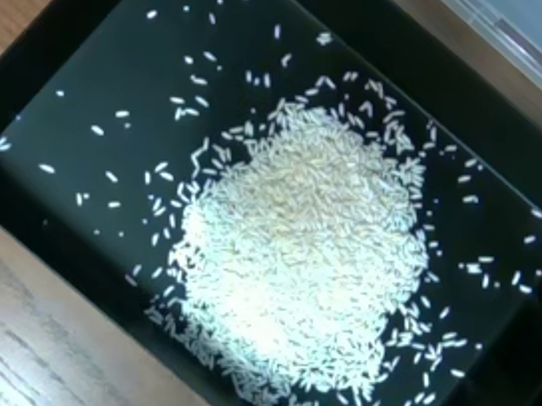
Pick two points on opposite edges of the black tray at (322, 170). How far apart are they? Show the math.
Physical size ≈ 19.6 cm
Edge pixels: (162, 359), (434, 41)
Size in pixels = √((434 - 162)² + (359 - 41)²) = 418 px
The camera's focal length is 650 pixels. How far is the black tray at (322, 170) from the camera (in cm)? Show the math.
Distance from the camera = focal length × physical size / size in pixels = 650 × 19.6 / 418 = 30.5 cm
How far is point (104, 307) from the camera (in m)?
0.305
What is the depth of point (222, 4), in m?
0.319
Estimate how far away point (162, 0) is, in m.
0.318
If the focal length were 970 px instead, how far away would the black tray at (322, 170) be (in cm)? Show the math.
Distance from the camera = focal length × physical size / size in pixels = 970 × 19.6 / 418 = 45.5 cm
